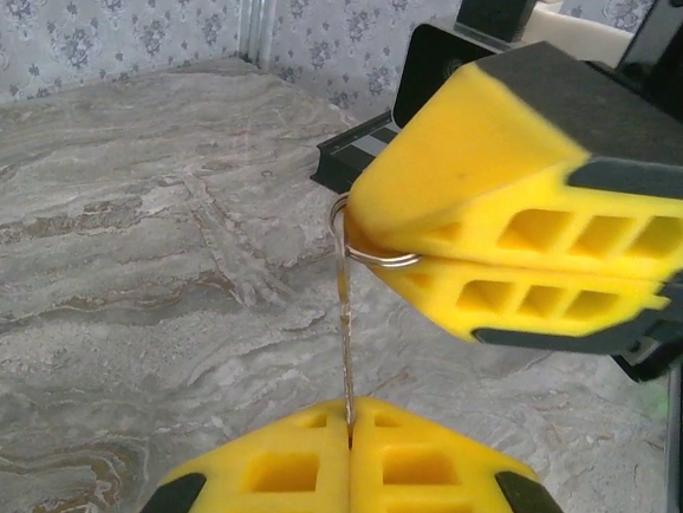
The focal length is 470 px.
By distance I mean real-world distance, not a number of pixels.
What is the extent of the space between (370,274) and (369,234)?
0.34 metres

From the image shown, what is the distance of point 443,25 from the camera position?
15.9 centimetres

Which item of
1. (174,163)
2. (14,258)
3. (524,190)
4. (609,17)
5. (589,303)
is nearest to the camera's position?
(524,190)

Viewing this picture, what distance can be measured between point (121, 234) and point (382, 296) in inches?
9.06

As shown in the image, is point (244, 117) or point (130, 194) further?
point (244, 117)

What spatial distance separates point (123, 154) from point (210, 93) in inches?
7.81

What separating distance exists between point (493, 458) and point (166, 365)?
11.18 inches

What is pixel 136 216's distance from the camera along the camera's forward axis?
41.3 cm

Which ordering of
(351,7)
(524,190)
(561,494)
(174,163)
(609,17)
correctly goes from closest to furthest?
(524,190) < (561,494) < (174,163) < (609,17) < (351,7)

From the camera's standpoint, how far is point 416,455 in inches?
2.77

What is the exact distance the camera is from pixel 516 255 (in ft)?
0.28

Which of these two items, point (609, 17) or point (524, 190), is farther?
point (609, 17)

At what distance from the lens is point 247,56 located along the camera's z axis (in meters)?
0.82

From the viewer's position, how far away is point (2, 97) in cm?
51.5

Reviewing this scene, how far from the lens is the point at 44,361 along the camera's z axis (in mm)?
292

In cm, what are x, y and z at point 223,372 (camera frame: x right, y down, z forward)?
(-8.0, 7.9, 31.6)

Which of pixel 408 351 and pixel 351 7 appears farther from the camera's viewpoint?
pixel 351 7

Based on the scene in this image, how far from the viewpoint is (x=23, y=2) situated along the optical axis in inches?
19.72

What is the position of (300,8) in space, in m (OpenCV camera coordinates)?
(-0.067, -0.407, 0.753)

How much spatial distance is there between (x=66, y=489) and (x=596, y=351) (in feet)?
0.87

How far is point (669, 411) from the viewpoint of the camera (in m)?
0.38

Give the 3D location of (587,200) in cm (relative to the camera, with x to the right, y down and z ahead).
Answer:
(4.1, -0.9, 7.6)

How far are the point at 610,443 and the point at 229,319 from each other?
29.8 centimetres
